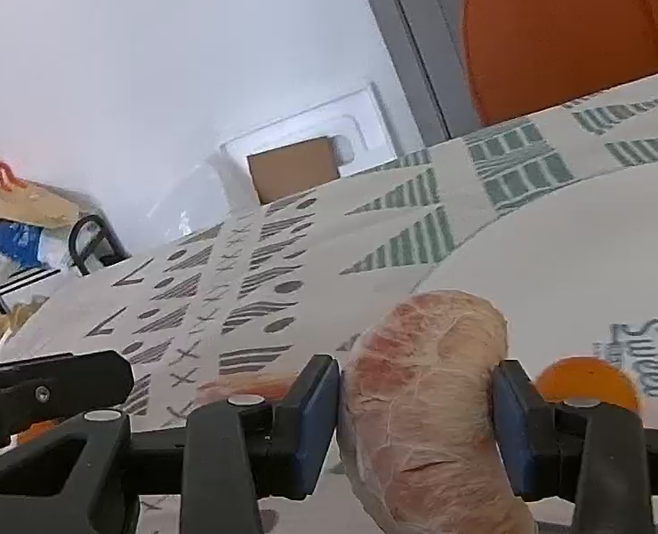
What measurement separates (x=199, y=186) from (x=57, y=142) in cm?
56.1

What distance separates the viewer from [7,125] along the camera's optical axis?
6.237 feet

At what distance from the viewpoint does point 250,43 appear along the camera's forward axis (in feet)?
5.580

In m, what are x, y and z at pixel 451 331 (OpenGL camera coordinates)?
(0.024, -0.013, -0.129)

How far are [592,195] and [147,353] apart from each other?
295 mm

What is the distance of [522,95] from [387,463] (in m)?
0.628

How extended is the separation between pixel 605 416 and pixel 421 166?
17.32 inches

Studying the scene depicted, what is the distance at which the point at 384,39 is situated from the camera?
1.639 meters

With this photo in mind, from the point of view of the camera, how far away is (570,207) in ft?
0.991

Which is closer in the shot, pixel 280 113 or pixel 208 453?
pixel 208 453

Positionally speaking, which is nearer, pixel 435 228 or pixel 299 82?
pixel 435 228

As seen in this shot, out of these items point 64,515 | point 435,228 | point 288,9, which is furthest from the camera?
point 288,9

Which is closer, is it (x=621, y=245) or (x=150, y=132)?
(x=621, y=245)

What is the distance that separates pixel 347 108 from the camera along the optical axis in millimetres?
1726

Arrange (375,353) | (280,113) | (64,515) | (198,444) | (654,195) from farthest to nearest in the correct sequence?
1. (280,113)
2. (654,195)
3. (375,353)
4. (198,444)
5. (64,515)

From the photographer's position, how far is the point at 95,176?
1.947 meters

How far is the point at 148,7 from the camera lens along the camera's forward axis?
5.523 feet

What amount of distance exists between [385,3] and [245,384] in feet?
4.817

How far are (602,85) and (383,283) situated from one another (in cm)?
45.8

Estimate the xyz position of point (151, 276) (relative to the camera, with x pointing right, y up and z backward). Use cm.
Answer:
(-15.4, -1.0, -56.4)

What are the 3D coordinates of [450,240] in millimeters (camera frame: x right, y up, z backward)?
(72, 16, -390)

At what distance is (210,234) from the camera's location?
58.9 cm

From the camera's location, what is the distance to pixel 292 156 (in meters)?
1.782
